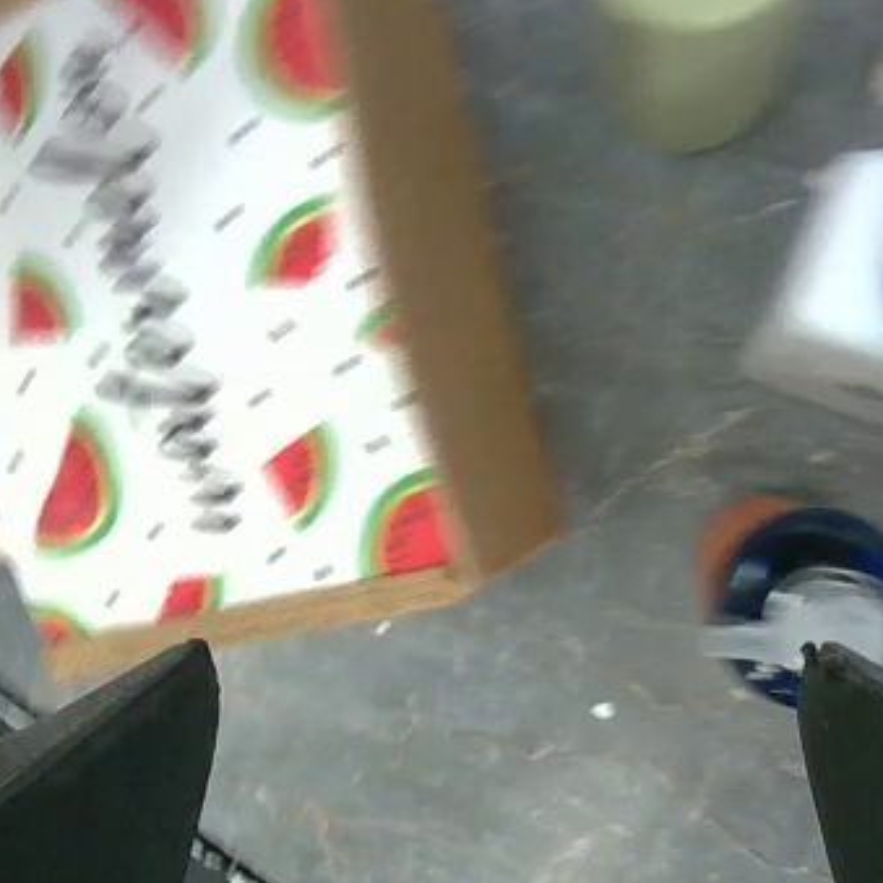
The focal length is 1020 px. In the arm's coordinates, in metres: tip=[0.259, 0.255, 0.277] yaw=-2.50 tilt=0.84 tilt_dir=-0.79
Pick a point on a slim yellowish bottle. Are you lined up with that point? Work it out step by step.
Slim yellowish bottle: at (699, 9)
Spot straight below the gripper: (600, 563)
Error right in the image: about 0.032 m
Error up in the image: about 0.158 m
Image right, in the arm's axes = (cos(yaw), sin(yaw)) = (cos(-2.50), sin(-2.50)) = (-0.801, -0.598)
Image up, in the arm's axes = (-sin(yaw), cos(yaw)) = (0.598, -0.801)
Move = error right * image right + error up * image up = 0.032 * (-0.801, -0.598) + 0.158 * (0.598, -0.801) = (0.069, -0.146) m
Target = tip + move = (0.259, 0.255) + (0.069, -0.146) = (0.328, 0.109) m
Distance to move = sqrt(0.069^2 + (-0.146)^2) = 0.161 m
Lined up (within 0.02 m)? 0.161 >= 0.02, so no
